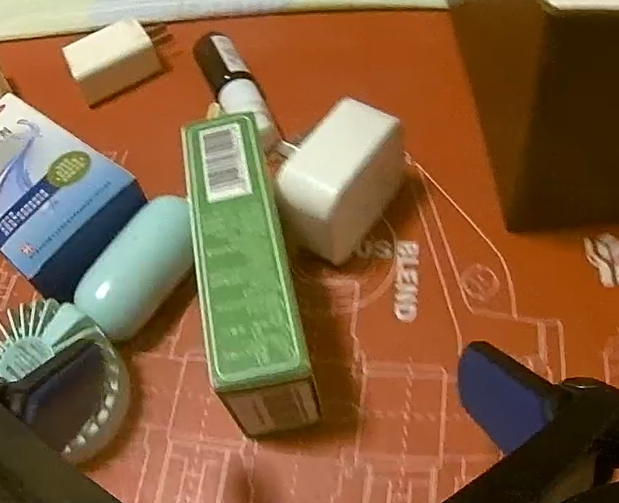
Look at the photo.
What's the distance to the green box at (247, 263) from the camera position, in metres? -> about 0.198 m
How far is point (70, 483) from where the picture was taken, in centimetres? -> about 6.6 cm
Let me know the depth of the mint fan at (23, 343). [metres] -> about 0.215 m
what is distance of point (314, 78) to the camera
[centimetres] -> about 32.8 cm
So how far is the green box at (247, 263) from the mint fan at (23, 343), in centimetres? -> about 9.7 cm
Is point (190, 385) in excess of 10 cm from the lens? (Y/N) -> Y
